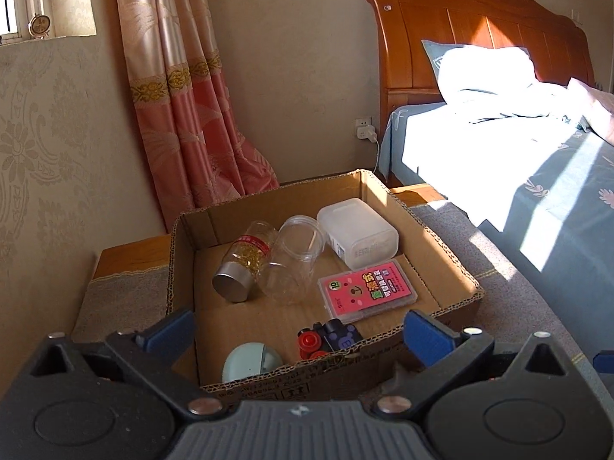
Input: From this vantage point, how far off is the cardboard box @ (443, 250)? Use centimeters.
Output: 27.6 centimeters
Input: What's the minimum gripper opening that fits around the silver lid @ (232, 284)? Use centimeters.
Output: 3.8 centimeters
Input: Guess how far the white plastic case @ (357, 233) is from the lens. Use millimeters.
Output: 341 millimeters
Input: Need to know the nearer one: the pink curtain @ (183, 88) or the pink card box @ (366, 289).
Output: the pink card box
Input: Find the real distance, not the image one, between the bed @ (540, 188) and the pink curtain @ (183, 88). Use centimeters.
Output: 97.6 centimeters
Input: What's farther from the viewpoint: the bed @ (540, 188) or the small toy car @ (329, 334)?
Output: the bed
